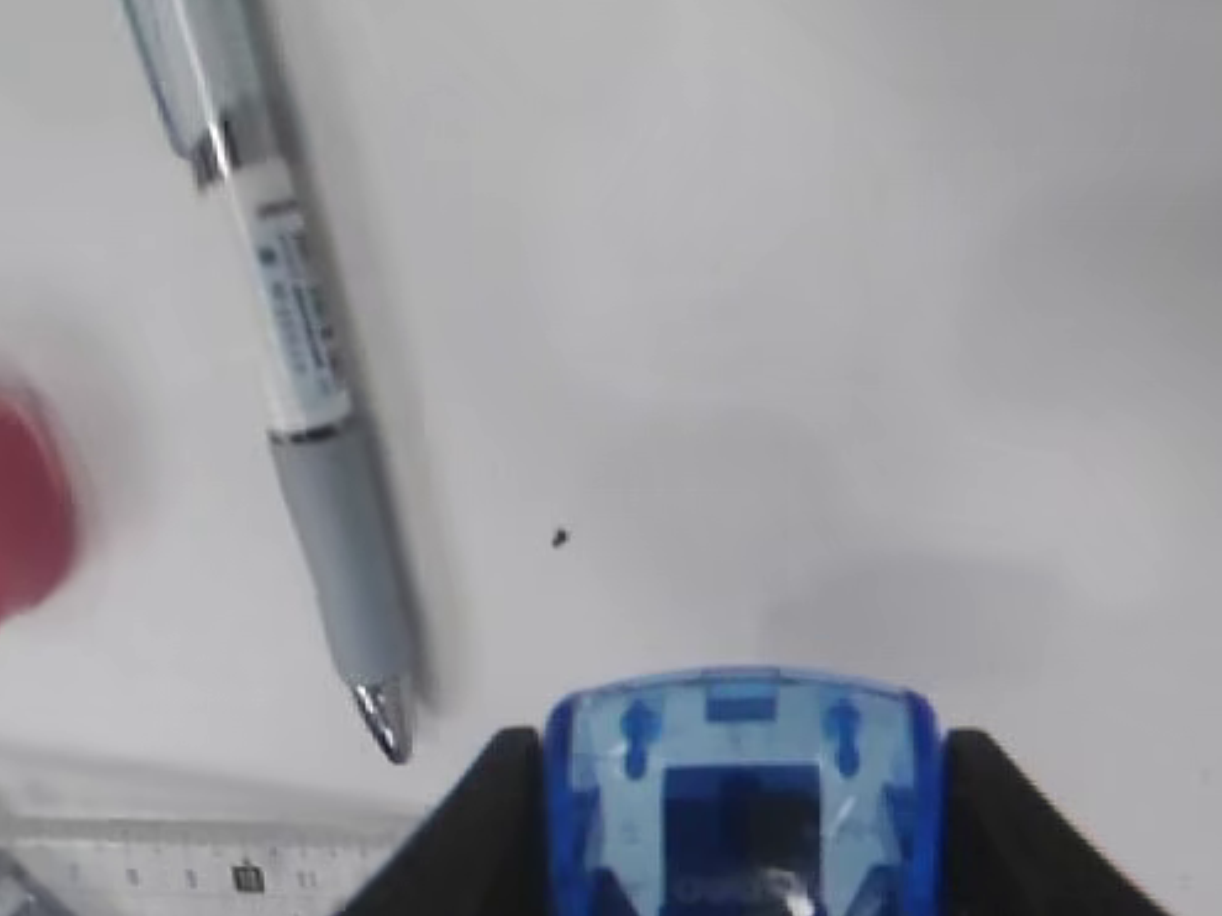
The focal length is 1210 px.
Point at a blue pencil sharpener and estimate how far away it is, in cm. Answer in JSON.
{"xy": [741, 892], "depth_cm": 10.5}
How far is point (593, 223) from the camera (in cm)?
15.6
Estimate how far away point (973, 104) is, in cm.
14.3
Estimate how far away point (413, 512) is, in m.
0.178
